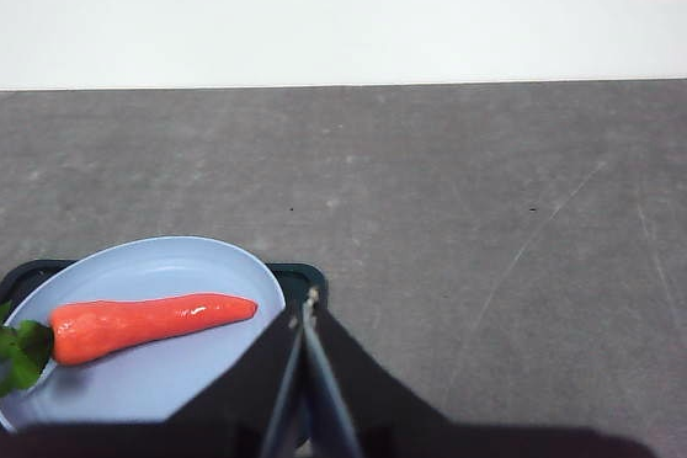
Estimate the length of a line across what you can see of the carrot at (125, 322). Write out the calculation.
Real size ≈ 13.0 cm
Endpoints: (54, 337), (246, 299)
Apparent size = √((246 − 54)² + (337 − 299)²) = 196 px
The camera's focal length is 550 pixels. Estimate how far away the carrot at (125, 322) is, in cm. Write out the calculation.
Distance from the camera = focal length × real size ÷ apparent size = 550 × 13.0 ÷ 196 = 36.5 cm
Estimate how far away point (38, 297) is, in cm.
41.1
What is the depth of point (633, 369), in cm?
37.1
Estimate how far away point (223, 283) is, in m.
0.434
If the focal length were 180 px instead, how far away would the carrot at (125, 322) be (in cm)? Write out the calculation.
Distance from the camera = focal length × real size ÷ apparent size = 180 × 13.0 ÷ 196 = 11.9 cm
